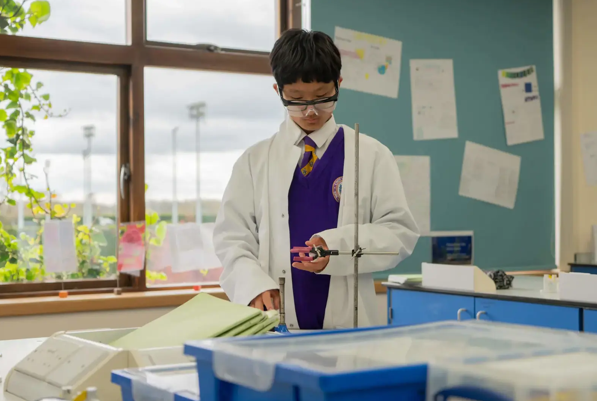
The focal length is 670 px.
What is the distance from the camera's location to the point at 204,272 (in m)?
3.21

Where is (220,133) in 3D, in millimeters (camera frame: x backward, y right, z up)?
(-3263, -382, 329)

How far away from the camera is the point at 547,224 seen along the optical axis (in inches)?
155

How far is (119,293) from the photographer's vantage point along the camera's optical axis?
116 inches

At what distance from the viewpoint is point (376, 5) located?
3.50m

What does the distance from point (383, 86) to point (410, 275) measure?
3.34 ft

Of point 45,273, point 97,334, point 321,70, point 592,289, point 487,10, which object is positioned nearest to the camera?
point 97,334

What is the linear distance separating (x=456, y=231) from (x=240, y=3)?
5.51 ft

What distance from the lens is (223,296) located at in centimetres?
313

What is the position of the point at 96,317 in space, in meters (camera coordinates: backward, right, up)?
(-2.84, -0.86, -0.50)

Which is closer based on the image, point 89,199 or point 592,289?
point 592,289

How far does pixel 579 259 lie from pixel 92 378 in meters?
3.54

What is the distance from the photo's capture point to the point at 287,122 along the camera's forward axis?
5.41ft

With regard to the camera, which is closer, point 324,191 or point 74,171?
point 324,191

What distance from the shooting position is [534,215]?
154 inches

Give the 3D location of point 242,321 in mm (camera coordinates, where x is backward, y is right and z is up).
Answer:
(-1045, -88, -190)

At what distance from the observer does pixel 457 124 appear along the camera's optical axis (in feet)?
12.2

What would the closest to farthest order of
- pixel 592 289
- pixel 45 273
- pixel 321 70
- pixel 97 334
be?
pixel 97 334 < pixel 321 70 < pixel 592 289 < pixel 45 273

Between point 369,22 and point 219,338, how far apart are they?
301cm

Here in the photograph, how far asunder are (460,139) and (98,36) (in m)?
1.99

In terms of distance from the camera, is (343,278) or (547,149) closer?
(343,278)

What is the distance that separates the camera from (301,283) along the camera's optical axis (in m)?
1.56

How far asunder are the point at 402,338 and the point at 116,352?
0.43m
